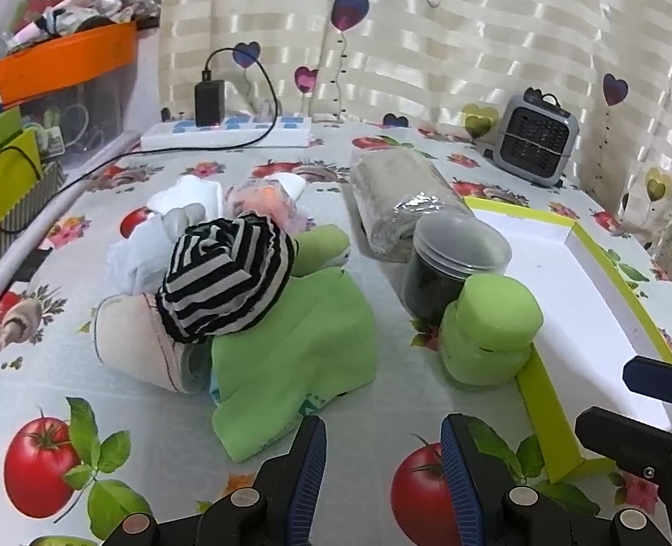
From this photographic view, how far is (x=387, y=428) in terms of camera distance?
0.637 feet

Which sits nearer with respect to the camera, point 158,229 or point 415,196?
point 158,229

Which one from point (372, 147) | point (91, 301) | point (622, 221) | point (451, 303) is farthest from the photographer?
point (622, 221)

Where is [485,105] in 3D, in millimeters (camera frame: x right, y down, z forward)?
(258, -315, 599)

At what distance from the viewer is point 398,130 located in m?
0.623

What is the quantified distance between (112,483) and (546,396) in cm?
25.2

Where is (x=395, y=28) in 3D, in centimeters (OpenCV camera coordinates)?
(7.9, -39.3, 49.7)

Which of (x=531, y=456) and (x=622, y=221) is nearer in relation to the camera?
(x=531, y=456)

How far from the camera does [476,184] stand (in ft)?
1.555

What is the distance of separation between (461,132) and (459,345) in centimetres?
55.9

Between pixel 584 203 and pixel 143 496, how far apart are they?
0.664m

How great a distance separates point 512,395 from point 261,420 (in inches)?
6.21

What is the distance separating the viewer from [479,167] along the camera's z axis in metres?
0.538

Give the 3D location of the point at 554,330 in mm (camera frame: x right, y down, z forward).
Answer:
(174, 42, 261)

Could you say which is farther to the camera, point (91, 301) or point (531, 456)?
point (91, 301)

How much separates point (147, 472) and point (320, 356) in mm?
115

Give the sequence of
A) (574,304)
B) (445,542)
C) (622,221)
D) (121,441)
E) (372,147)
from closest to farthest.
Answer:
(445,542), (121,441), (574,304), (372,147), (622,221)

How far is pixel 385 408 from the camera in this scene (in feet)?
0.670

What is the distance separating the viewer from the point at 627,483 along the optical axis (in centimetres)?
15.8

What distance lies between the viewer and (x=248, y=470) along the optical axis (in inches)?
6.64

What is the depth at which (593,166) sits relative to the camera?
61.2 cm

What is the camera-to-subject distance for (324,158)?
484 millimetres

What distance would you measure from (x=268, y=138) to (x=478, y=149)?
370mm
